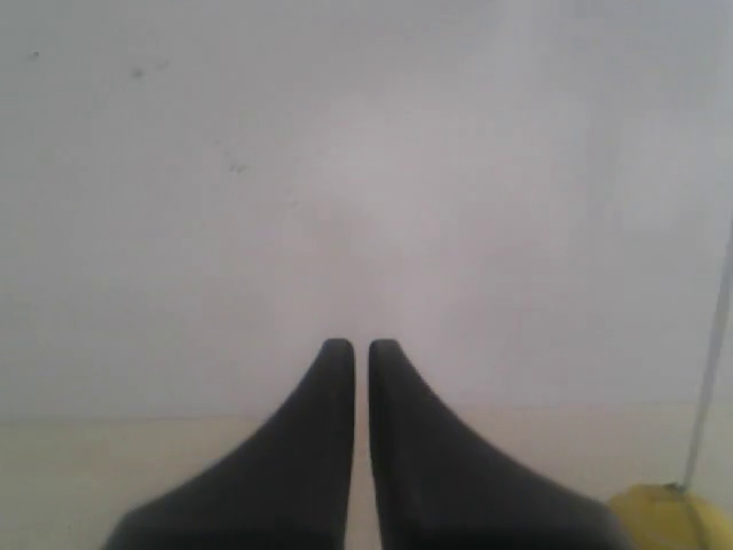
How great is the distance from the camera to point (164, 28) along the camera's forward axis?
482 mm

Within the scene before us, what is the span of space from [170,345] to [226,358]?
0.056 meters

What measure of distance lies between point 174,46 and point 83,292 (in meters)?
0.245

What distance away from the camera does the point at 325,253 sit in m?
0.552

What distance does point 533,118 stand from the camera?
53.7cm

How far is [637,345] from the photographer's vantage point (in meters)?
0.614

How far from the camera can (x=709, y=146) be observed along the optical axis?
0.562 meters

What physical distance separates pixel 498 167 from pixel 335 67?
0.597 ft

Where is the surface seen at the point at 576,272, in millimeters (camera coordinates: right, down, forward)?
(219, 23, 583)

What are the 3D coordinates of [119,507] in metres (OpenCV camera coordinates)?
(-0.205, 0.216, 0.478)

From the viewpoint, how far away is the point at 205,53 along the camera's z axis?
0.492m

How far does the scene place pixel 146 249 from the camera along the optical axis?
53.5 centimetres

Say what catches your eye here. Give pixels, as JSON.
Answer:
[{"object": "ball", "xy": [662, 516]}]

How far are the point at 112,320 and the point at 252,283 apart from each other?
0.139 meters

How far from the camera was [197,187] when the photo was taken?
525 mm
